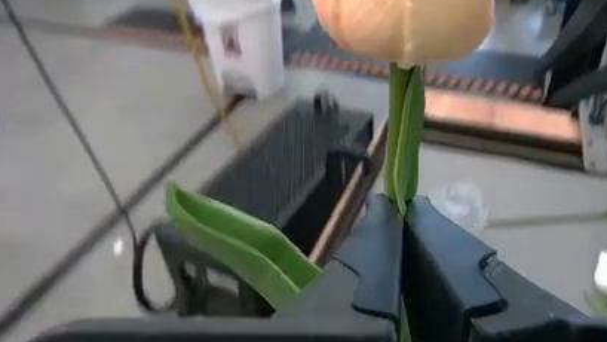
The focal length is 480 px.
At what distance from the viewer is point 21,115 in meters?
2.586

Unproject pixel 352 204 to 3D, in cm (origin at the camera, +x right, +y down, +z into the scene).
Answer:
(6.5, 4.3, 62.3)

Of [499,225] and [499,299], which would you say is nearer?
[499,299]

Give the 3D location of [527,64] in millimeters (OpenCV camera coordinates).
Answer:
(1248, -589, 2527)

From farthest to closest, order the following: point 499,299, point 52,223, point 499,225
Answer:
point 52,223 > point 499,225 > point 499,299

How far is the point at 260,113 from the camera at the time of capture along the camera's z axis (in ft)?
7.882

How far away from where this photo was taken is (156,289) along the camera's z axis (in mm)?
1480

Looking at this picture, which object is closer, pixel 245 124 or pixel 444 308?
pixel 444 308

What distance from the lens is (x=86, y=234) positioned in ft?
6.174

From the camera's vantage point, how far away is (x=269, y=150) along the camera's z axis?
47.80 inches

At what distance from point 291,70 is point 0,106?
60.03 inches

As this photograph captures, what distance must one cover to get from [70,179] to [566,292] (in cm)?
207.9

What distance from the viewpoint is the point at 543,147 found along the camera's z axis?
26.73 inches

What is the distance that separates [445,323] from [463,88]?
2485 mm

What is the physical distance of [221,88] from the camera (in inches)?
102.45

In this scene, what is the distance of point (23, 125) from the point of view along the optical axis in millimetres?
2509

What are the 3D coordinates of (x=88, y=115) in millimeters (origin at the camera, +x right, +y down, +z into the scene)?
(-1071, -284, 2531)

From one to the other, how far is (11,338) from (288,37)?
2138 millimetres

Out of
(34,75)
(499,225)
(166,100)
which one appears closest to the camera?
(499,225)

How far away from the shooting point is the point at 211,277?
103.0 cm

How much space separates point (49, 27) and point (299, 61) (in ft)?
6.218

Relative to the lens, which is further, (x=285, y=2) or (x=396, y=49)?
(x=285, y=2)

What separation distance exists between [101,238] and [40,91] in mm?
1336
